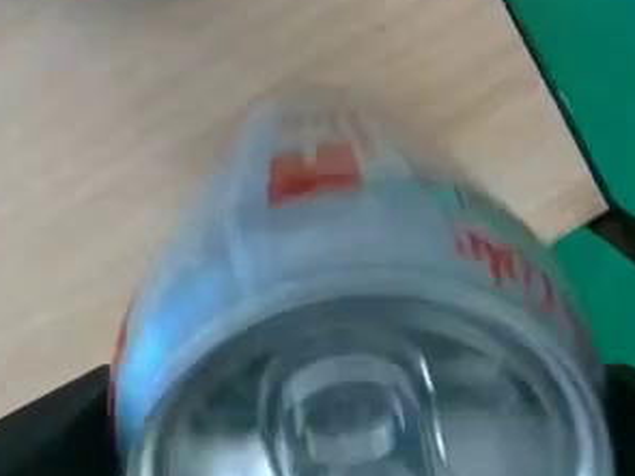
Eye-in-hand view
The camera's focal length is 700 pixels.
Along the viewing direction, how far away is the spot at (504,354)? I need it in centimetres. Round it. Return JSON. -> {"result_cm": 9}
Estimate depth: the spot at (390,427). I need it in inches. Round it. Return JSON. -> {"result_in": 3}
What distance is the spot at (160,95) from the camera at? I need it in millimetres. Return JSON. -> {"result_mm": 197}
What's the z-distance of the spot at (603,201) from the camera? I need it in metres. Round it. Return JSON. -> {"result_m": 0.20}
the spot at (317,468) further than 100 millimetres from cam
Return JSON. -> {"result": false}
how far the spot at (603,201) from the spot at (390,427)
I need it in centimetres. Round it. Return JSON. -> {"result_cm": 14}
